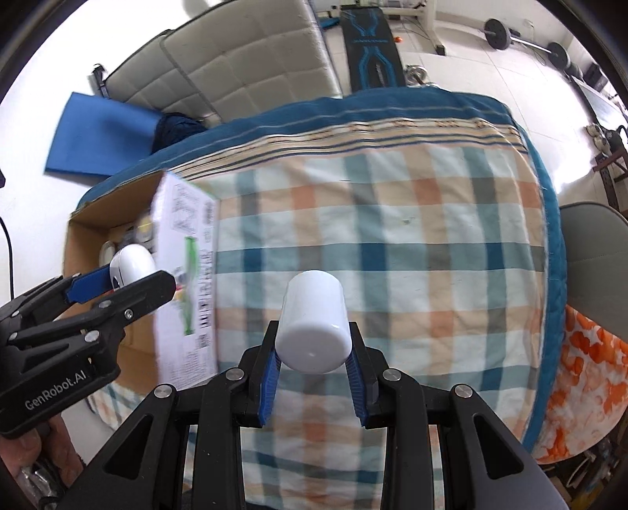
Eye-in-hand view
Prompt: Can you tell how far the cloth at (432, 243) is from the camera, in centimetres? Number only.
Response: 23.6

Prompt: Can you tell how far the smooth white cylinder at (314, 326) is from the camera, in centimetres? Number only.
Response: 8.7

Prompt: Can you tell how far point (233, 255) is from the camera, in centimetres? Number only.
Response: 30.1

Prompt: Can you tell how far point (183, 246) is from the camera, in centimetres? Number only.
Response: 24.2

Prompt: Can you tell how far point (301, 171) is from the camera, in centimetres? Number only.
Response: 27.5

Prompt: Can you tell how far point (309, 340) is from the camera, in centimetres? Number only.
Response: 8.9

